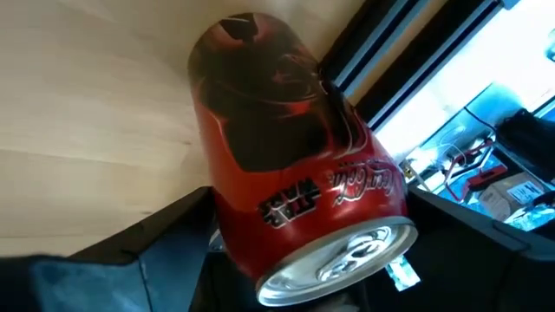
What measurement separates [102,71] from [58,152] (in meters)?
0.063

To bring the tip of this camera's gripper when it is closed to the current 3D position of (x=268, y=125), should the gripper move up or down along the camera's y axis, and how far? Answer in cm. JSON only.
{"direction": "up", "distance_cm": 2.8}

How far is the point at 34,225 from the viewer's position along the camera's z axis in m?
0.199

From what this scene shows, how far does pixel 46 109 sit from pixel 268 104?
127 millimetres

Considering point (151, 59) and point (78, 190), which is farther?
point (78, 190)

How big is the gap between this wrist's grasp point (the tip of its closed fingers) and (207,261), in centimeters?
21.4

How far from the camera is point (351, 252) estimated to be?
3.12 inches

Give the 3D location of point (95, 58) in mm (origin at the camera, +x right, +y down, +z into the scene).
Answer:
(-87, -46, 133)

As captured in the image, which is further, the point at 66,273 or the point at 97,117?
the point at 97,117

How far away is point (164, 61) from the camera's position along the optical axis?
0.145 metres

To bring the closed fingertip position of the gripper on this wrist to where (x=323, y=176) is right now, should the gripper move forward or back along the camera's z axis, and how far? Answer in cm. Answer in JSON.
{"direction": "back", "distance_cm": 3.4}

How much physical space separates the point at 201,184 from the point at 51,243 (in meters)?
0.126

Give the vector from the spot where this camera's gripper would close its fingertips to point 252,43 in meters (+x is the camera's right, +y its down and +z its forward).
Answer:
(-0.021, -0.063, 0.003)

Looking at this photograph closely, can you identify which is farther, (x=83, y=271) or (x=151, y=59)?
(x=151, y=59)

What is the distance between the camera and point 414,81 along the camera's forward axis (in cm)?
19.1

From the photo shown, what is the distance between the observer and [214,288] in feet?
0.889

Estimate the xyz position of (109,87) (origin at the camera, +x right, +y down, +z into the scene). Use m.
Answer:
(-0.087, -0.036, 0.145)

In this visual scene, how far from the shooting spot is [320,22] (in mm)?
154

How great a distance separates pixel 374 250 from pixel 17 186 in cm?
20.8

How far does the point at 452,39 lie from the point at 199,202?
0.180 metres

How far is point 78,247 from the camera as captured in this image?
0.232 m

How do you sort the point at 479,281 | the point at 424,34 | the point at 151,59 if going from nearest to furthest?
1. the point at 479,281
2. the point at 151,59
3. the point at 424,34

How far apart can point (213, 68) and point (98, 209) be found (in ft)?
0.530

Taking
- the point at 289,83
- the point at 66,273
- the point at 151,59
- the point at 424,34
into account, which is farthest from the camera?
the point at 424,34

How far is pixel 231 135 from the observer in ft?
0.300

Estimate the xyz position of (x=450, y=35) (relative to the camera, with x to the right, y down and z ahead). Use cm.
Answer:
(10.5, -7.4, 17.1)

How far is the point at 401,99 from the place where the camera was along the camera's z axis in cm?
20.2
